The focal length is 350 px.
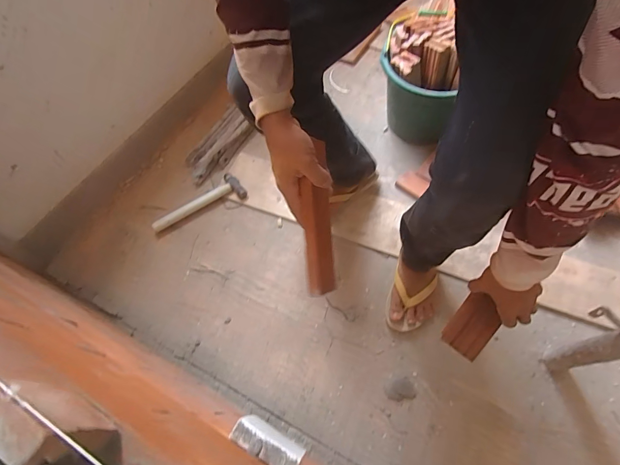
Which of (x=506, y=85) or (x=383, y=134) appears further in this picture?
(x=383, y=134)

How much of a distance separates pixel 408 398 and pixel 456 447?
4.80 inches

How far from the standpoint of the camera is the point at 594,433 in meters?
0.667

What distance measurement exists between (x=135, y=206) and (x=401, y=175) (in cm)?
73.0

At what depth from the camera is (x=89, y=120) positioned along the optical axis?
842 mm

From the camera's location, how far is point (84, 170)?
89.2cm

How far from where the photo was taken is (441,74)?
92.5 cm

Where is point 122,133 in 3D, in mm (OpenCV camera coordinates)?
(-509, -270, 978)

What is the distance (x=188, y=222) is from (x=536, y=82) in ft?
2.715

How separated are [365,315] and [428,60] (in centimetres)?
66.9

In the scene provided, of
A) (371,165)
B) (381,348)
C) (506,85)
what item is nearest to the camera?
(506,85)

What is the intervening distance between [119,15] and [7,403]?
3.032 ft

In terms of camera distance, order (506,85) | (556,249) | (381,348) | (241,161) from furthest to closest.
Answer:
(241,161) → (381,348) → (556,249) → (506,85)

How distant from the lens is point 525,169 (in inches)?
15.52

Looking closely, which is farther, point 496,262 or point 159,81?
point 159,81

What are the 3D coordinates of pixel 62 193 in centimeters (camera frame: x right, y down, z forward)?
(-59.7, -9.4, 87.0)

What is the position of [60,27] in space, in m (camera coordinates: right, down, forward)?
(-0.497, -0.410, 0.723)

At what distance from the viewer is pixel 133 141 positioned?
1.025m

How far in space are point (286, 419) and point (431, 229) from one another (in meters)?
0.484

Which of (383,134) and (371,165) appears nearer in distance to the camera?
(371,165)

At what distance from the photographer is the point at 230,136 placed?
1.038 meters

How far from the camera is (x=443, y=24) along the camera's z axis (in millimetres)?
926

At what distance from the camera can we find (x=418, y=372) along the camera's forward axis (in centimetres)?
74.6
